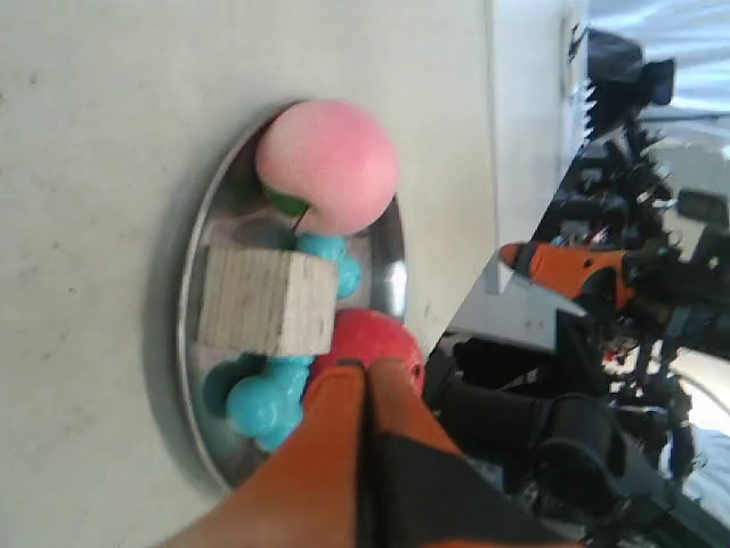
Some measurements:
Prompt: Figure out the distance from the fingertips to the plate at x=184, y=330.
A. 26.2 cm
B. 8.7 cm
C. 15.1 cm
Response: C

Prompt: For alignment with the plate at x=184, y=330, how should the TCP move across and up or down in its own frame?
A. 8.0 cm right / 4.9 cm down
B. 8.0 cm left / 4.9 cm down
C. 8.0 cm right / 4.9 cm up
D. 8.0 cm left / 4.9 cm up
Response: B

